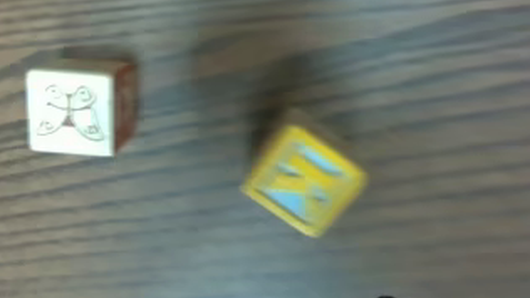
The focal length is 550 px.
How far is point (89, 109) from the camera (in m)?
0.187
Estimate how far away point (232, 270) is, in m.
0.226
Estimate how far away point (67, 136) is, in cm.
19.0
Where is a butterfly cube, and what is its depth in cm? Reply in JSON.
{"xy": [81, 91], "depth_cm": 18.6}
